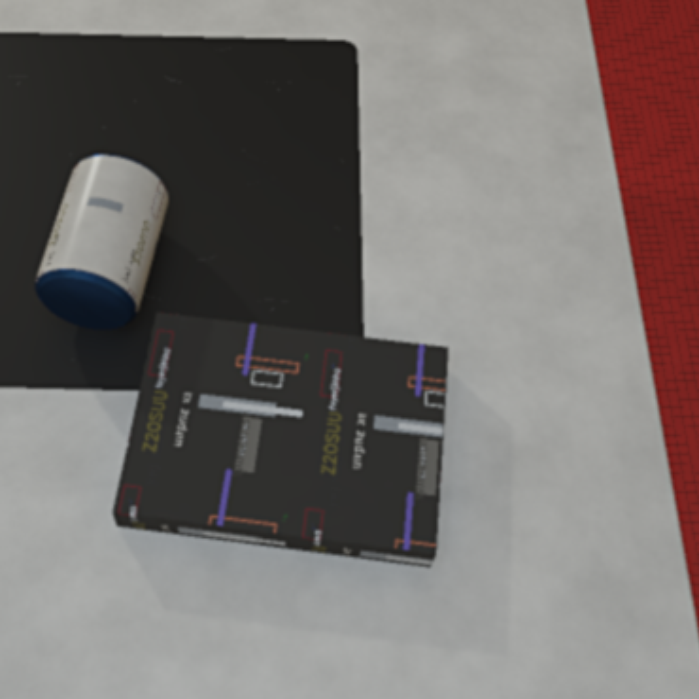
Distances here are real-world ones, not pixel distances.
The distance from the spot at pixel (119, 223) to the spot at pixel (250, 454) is 7.4 inches.
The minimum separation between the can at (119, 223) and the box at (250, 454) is 0.5 inches.
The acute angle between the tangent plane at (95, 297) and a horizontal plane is 90°.
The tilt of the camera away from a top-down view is 31°.
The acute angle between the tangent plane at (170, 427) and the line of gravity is 90°.
